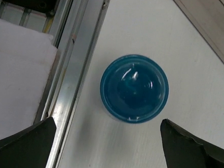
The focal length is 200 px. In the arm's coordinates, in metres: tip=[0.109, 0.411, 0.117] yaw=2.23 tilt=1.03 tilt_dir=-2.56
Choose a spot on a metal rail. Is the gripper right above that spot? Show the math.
Metal rail: pixel (67, 93)
Going straight down, the gripper lands at: (100, 125)
Offset right in the image ≈ -0.042 m
Offset up in the image ≈ 0.039 m
Image right, in the arm's axes = (cos(yaw), sin(yaw)) = (cos(2.23), sin(2.23)) = (-0.612, 0.790)
Image up, in the arm's axes = (-sin(yaw), cos(yaw)) = (-0.790, -0.612)
Move = offset right · image right + offset up · image up = -0.042 · (-0.612, 0.790) + 0.039 · (-0.790, -0.612) = (-0.005, -0.057) m
Goal = tip + move = (0.109, 0.411) + (-0.005, -0.057) = (0.104, 0.354) m
Length of the move = √((-0.005)² + (-0.057)²) = 0.057 m
Lined up (within 0.02 m)? 0.057 ≥ 0.02, so no
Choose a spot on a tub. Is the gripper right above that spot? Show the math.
Tub: pixel (134, 88)
Going straight down, the gripper lands at: (100, 125)
Offset right in the image ≈ 0.027 m
Offset up in the image ≈ 0.032 m
Image right, in the arm's axes = (cos(yaw), sin(yaw)) = (cos(2.23), sin(2.23)) = (-0.612, 0.790)
Image up, in the arm's axes = (-sin(yaw), cos(yaw)) = (-0.790, -0.612)
Move = offset right · image right + offset up · image up = 0.027 · (-0.612, 0.790) + 0.032 · (-0.790, -0.612) = (-0.042, 0.002) m
Goal = tip + move = (0.109, 0.411) + (-0.042, 0.002) = (0.067, 0.413) m
Length of the move = √((-0.042)² + 0.002²) = 0.042 m
Lined up (within 0.02 m)? 0.042 ≥ 0.02, so no
